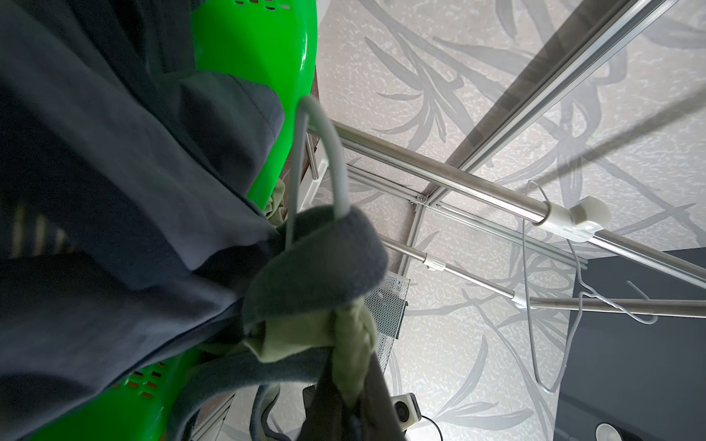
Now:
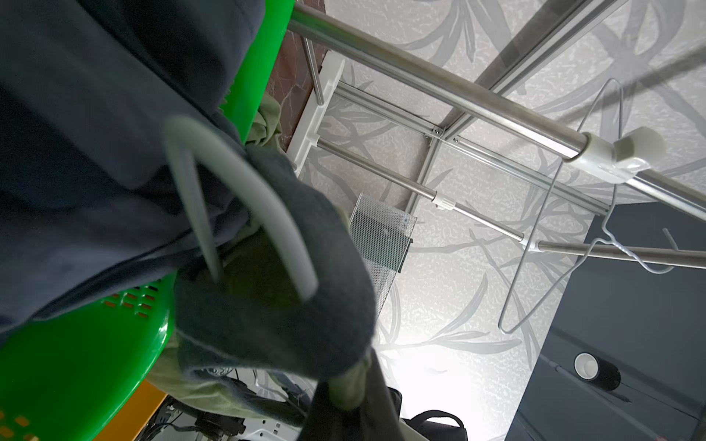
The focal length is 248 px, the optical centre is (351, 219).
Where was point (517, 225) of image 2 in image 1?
[507, 282]
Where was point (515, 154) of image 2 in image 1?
[493, 216]
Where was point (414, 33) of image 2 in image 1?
[394, 122]
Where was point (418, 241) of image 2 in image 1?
[413, 304]
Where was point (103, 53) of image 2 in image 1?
[189, 170]
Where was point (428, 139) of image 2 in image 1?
[413, 205]
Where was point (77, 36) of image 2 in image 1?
[176, 161]
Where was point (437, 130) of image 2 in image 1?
[420, 197]
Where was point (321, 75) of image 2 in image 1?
[316, 155]
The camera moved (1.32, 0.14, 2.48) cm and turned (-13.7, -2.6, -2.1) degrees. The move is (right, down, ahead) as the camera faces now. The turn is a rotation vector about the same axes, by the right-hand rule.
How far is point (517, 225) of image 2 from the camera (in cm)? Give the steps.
Same point in image 1: (507, 282)
Lens distortion: small
Without the rotation = (507, 282) rotated by (13.7, 2.6, 2.1) degrees = (516, 228)
Shift in y = 228 - 225 = 3 px, too small to triangulate
Depth ≈ 81.6 cm
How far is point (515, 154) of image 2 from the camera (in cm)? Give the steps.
Same point in image 1: (493, 216)
Lens distortion: small
Without the rotation = (493, 216) rotated by (13.7, 2.6, 2.1) degrees = (514, 160)
Shift in y = 160 - 154 = 6 px, too small to triangulate
Depth ≈ 75.7 cm
